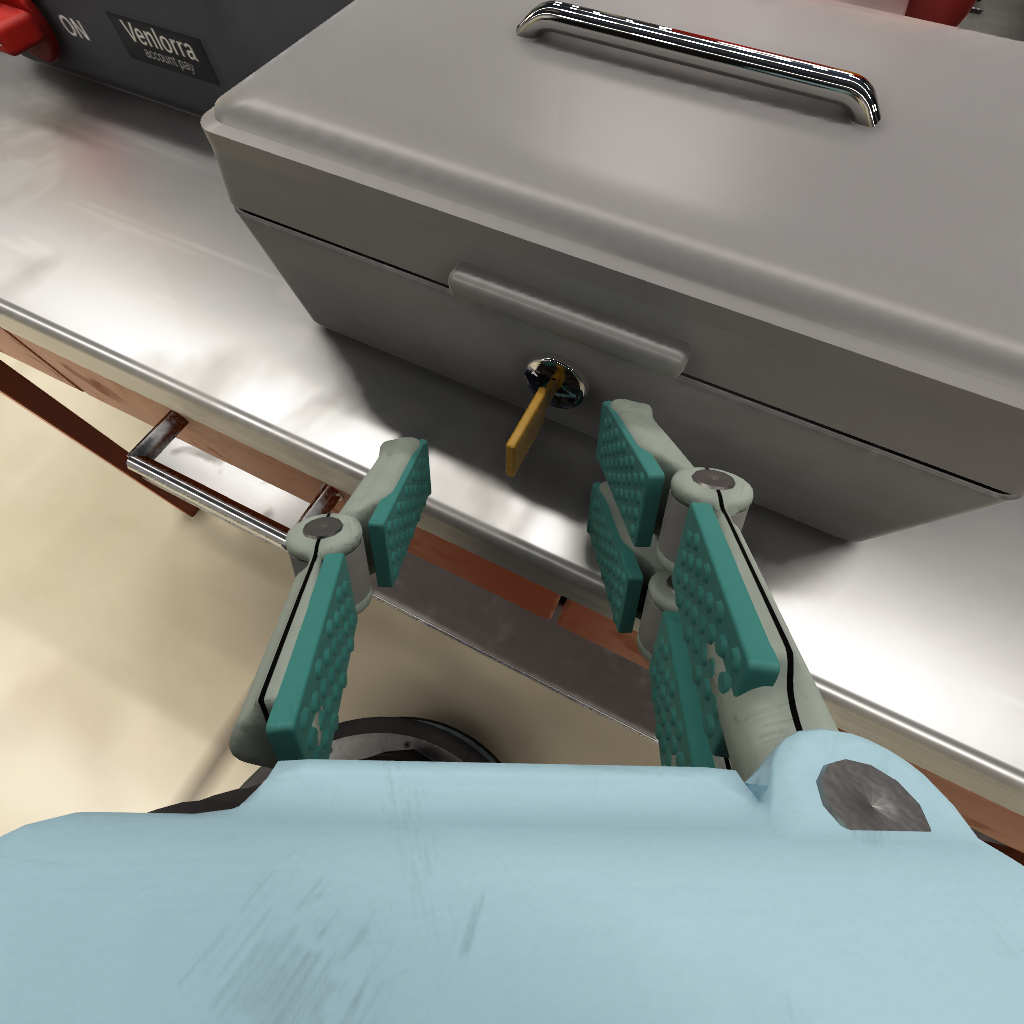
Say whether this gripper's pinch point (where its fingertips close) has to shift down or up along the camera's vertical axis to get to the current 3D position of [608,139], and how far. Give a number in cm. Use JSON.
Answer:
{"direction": "up", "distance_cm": 9.5}

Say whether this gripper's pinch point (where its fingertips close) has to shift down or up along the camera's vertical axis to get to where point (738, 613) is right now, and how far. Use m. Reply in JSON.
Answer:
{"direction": "down", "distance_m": 0.018}

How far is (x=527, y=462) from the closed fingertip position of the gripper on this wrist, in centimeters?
5.2

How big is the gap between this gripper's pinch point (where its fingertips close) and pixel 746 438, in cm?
7.3

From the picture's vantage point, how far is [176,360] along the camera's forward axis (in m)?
0.198

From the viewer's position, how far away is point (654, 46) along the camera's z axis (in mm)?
136

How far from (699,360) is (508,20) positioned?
13.4 centimetres

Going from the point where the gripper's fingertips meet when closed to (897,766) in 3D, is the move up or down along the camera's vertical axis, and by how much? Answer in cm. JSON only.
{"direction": "down", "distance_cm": 2.7}

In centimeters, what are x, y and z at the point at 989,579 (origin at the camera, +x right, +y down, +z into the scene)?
(16.6, 2.3, 16.3)

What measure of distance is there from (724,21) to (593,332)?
0.128m

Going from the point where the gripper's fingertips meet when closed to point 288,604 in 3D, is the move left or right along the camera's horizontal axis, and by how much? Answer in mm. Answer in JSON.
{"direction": "left", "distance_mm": 40}

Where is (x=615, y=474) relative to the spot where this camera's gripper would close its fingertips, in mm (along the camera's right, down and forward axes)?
(27, -5, -11)

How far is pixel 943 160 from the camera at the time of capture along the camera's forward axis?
12.4cm

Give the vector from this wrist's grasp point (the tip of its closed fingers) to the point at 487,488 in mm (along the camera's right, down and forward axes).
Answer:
(-9, -4, 44)

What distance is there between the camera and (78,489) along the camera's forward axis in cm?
112.4

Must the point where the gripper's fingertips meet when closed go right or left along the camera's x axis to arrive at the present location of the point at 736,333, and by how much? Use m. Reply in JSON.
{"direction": "right", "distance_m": 0.054}

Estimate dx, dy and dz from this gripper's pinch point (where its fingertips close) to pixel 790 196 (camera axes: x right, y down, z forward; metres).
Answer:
(0.070, -0.074, -0.013)

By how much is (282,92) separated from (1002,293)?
0.190 m

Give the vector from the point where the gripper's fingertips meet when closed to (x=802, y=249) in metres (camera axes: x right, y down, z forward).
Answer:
(0.068, -0.056, -0.021)

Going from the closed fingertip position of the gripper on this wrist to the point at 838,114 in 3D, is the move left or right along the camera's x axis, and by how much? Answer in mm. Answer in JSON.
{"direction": "right", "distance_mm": 92}
